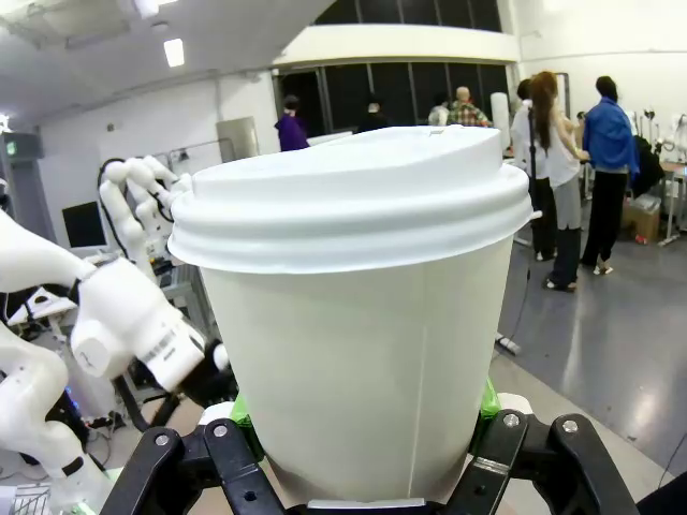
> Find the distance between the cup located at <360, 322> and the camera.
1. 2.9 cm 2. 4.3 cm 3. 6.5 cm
3.
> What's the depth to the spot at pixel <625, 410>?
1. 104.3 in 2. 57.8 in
2.
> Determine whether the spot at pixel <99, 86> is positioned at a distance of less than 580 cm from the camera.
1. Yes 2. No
1.
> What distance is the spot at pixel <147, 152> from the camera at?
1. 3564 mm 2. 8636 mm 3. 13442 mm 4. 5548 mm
4.
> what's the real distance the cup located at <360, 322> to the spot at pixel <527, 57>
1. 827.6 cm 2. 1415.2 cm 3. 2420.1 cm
1.
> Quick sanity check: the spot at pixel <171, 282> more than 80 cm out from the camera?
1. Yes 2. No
1.
